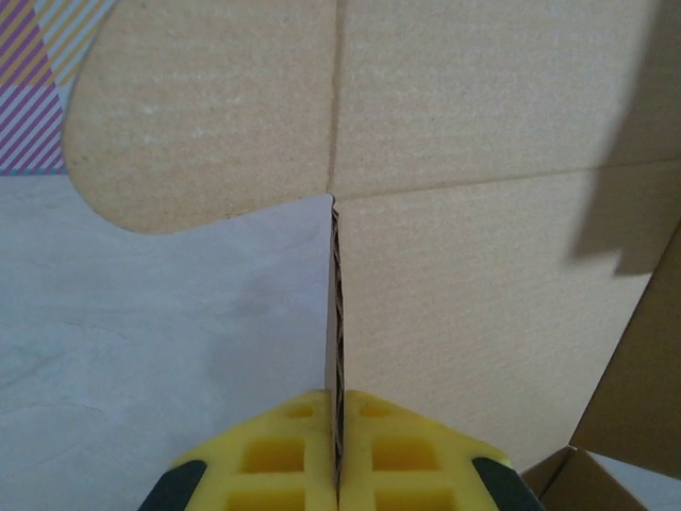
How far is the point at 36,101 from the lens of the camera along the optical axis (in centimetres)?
41.1

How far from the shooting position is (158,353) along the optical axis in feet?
0.93

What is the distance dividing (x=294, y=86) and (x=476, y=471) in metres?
0.06

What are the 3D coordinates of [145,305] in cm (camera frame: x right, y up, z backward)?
(-14.3, -3.6, -31.5)

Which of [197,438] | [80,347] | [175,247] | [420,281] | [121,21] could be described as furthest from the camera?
[175,247]

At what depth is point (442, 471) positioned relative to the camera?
61 millimetres

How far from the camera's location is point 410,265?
89mm

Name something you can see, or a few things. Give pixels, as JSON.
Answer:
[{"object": "box", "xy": [479, 318]}]

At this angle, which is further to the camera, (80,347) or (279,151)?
(80,347)

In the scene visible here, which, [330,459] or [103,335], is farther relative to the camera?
[103,335]

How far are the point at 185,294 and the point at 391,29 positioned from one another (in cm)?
30.1

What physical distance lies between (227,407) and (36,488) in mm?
102

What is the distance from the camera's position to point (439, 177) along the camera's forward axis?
79 millimetres

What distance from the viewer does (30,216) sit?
374mm

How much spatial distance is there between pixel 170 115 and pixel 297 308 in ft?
0.93

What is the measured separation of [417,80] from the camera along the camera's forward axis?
67 millimetres

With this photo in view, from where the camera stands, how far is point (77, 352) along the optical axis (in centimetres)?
27.6

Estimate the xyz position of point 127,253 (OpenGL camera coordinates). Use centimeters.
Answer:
(-17.7, 0.2, -35.4)
